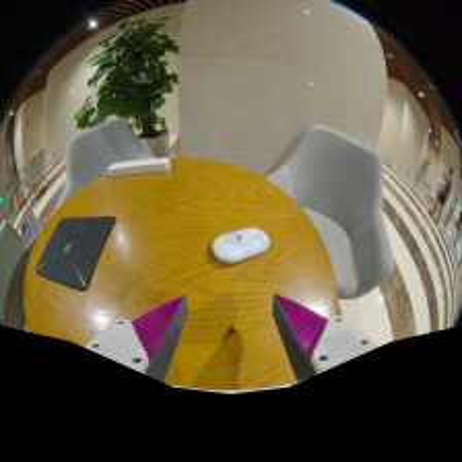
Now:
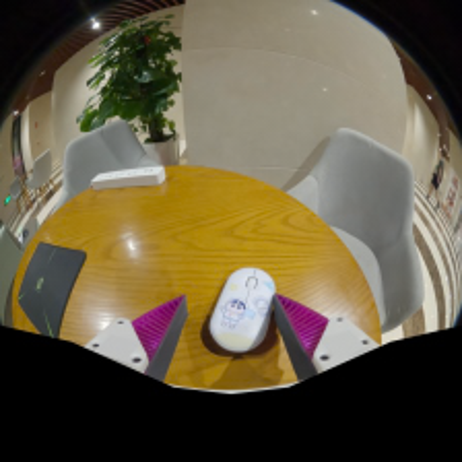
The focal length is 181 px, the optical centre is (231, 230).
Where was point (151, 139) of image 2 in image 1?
[143, 134]
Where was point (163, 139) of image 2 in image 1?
[155, 134]
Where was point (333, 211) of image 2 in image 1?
[306, 195]
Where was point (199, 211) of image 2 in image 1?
[198, 187]
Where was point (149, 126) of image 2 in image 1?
[142, 123]
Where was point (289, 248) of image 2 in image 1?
[259, 208]
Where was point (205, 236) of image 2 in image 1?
[204, 201]
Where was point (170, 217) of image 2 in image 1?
[179, 191]
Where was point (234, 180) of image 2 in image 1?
[222, 167]
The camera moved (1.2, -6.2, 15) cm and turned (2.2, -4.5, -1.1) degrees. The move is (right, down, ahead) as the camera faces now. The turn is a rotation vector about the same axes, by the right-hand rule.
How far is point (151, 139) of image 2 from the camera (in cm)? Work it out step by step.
In image 1: (143, 134)
Lens distortion: too large to triangulate
Depth ≈ 144.8 cm
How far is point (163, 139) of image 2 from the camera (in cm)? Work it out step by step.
In image 1: (155, 134)
Lens distortion: too large to triangulate
Depth ≈ 150.9 cm
